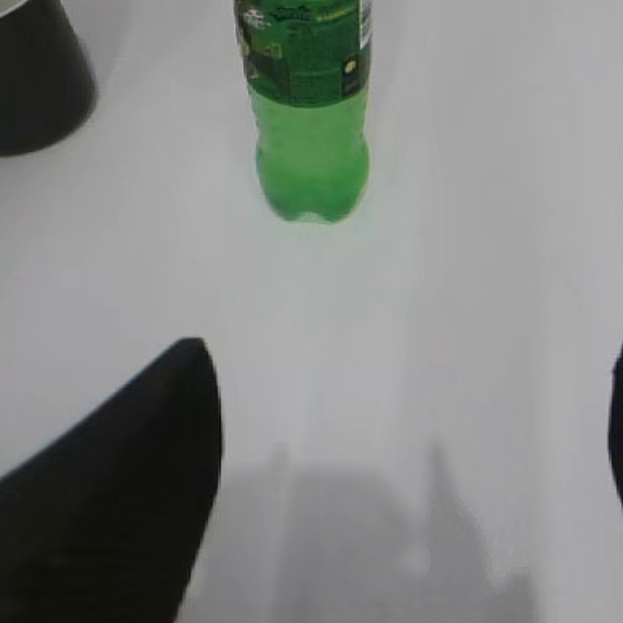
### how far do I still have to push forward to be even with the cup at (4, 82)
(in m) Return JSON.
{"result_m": 0.292}

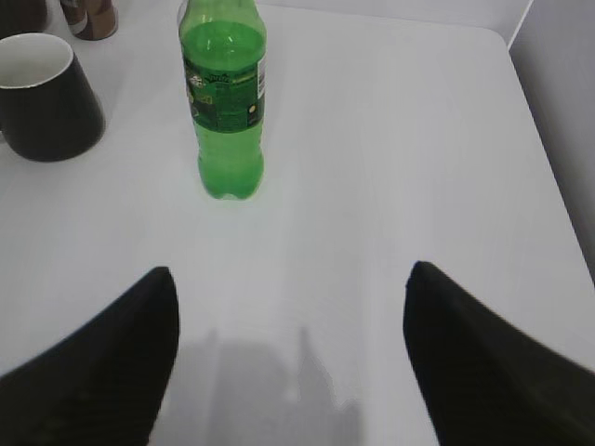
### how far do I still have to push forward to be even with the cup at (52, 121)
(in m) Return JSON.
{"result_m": 0.292}

